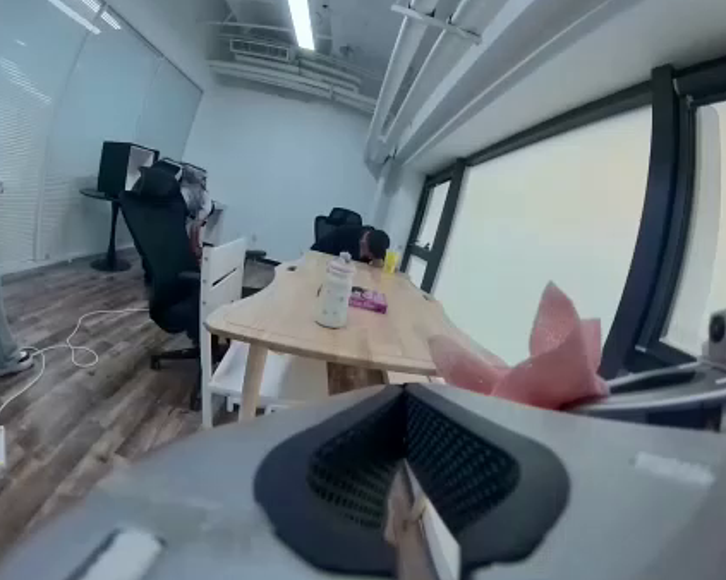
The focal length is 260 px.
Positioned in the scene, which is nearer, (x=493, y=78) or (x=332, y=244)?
(x=493, y=78)

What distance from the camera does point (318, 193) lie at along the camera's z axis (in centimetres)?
371.7

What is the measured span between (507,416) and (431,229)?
100.75 inches

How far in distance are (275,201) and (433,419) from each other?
410.6 centimetres

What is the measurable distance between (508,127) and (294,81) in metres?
3.30

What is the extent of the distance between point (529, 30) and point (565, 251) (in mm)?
974

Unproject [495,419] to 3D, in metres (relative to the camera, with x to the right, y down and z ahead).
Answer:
(0.041, 0.043, 0.075)

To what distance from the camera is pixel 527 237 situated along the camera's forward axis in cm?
112.7

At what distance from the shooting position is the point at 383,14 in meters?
1.72

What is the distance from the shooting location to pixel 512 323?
3.867ft

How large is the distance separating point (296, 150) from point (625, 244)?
159.20 inches

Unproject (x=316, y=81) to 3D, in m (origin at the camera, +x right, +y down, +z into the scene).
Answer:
(-0.718, -2.849, 2.882)

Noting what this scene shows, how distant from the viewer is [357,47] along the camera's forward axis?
7.623 ft

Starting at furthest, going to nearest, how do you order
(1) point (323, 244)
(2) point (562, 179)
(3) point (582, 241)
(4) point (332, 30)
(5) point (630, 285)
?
(4) point (332, 30) → (1) point (323, 244) → (2) point (562, 179) → (3) point (582, 241) → (5) point (630, 285)

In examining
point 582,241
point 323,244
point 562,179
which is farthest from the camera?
point 323,244

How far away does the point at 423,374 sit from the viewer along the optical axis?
579mm

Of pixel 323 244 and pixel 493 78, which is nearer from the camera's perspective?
pixel 493 78

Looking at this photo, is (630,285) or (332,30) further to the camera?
(332,30)

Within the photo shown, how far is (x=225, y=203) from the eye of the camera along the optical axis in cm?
366.1

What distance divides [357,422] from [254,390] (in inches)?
26.87

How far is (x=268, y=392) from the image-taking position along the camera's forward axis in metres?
0.83

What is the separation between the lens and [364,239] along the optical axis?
184.5cm

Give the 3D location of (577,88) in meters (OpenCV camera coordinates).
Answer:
(0.839, -0.772, 0.620)
